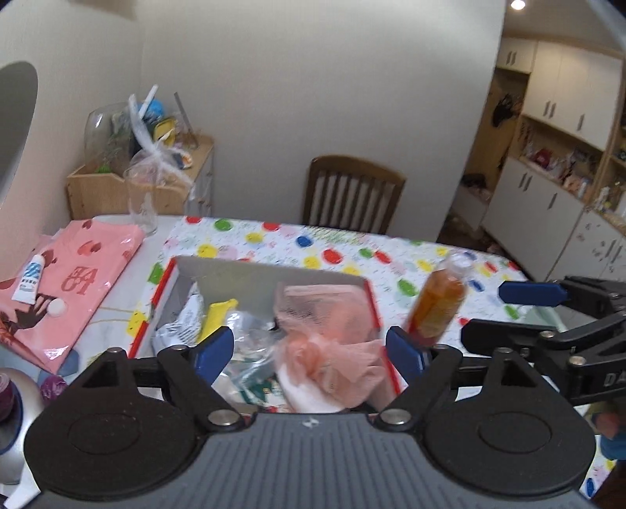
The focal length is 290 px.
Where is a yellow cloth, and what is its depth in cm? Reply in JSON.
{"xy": [217, 315], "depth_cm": 37.0}
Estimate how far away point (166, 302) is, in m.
0.331
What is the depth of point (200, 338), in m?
0.334
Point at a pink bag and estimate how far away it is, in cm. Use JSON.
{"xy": [70, 282], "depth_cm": 38.7}
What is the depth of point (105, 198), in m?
0.579
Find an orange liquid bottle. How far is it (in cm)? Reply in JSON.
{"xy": [438, 301], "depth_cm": 36.2}
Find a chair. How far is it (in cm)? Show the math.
Pixel: (352, 195)
Edge pixels: (306, 188), (399, 200)
Size in pixels = √((399 - 306)² + (200 - 188)²) = 94 px
Real size ≈ 43.3 cm
Depth = focal length × real size / size in pixels = 290 × 43.3 / 94 = 133.6 cm
